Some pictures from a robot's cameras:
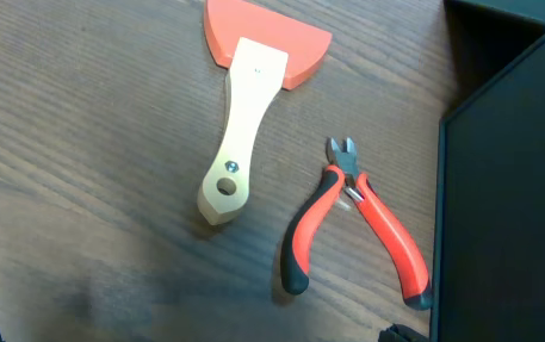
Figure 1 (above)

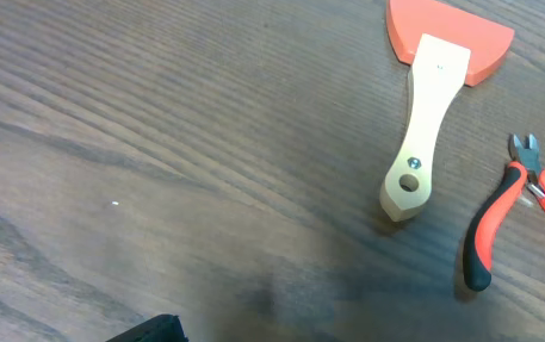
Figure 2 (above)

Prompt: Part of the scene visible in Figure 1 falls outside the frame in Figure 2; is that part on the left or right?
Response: right

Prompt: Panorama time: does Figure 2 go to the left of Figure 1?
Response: yes

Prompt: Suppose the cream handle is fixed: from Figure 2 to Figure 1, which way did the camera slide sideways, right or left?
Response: right

